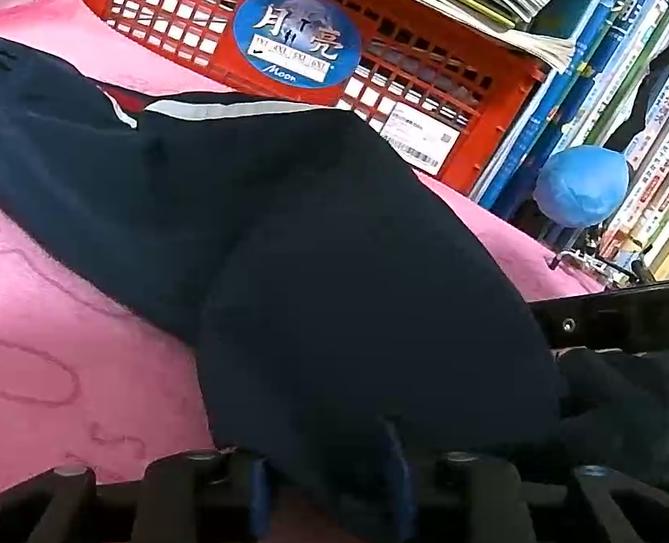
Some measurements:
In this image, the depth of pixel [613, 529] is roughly 0.070 m.
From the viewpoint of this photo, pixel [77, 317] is 0.158 m away.
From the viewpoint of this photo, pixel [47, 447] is 0.118 m away.
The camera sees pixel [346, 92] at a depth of 0.462 m.
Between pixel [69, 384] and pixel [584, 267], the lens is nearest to pixel [69, 384].
